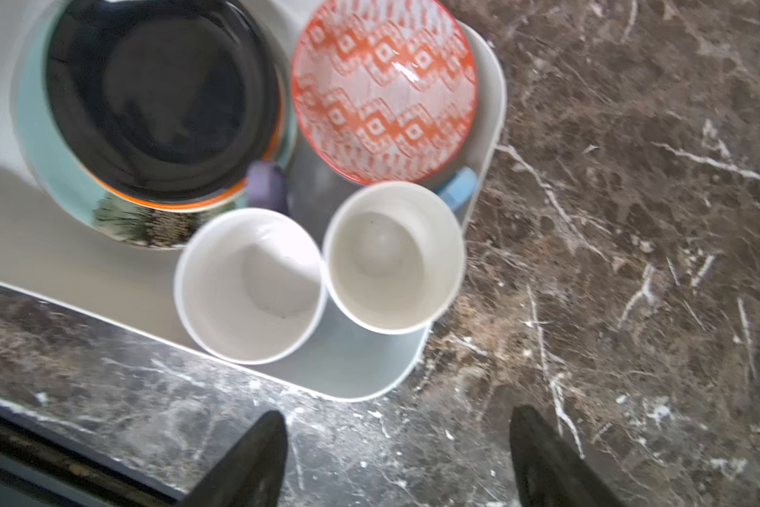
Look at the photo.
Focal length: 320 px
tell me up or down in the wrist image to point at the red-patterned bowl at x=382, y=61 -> up
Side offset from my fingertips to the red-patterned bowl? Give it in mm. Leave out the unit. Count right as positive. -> -10
